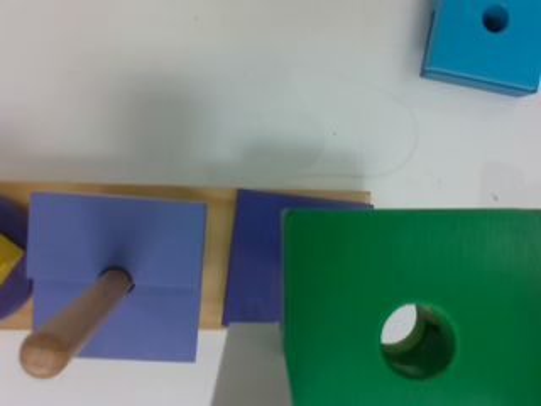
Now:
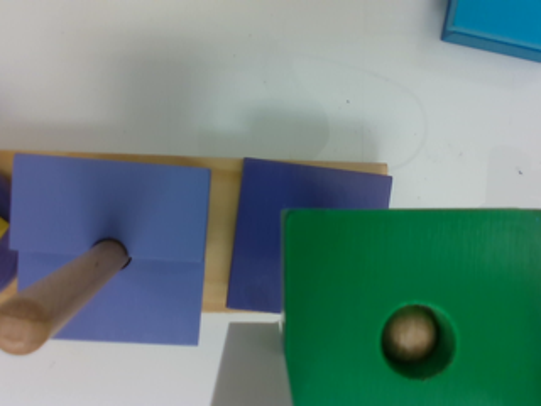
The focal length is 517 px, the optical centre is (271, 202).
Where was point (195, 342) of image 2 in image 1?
[192, 359]
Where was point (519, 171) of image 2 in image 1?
[494, 196]
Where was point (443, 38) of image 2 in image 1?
[422, 75]
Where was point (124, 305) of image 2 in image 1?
[128, 326]
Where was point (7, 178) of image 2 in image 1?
[21, 208]
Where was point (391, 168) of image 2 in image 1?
[373, 196]
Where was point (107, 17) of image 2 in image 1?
[112, 58]
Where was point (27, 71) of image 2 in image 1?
[39, 108]
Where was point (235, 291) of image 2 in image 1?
[231, 310]
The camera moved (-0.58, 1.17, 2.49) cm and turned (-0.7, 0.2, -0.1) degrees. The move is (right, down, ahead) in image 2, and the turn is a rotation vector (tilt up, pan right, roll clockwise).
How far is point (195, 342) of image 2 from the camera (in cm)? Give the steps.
Match in image 1: (192, 359)
Lens distortion: small
With the camera's turn undone = (192, 359) rotated by (0.7, -0.2, 0.1) degrees = (190, 352)
Shift in y = 352 - 342 = 10 px
Pixels from centre = 352 - 202 = 150 px
Depth = (focal length × move down - pixels from centre × move ahead) / shift = (517 × 1.17 - 150 × 2.49) / 10 = (604.89 - 373.5) / 10 = 231.39 / 10 = 23.1 cm
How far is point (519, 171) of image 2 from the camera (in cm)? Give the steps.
Match in image 1: (494, 196)
Lens distortion: small
With the camera's turn undone = (494, 196) rotated by (0.7, -0.2, 0.1) degrees = (492, 190)
Shift in x = 492 - 519 = -27 px
Pixels from centre = 492 - 271 = 221 px
Depth = (focal length × move right - pixels from centre × move ahead) / shift = (517 × (-0.58) - 221 × 2.49) / (-27) = (-299.86 - 550.29) / (-27) = -850.15 / (-27) = 31.5 cm
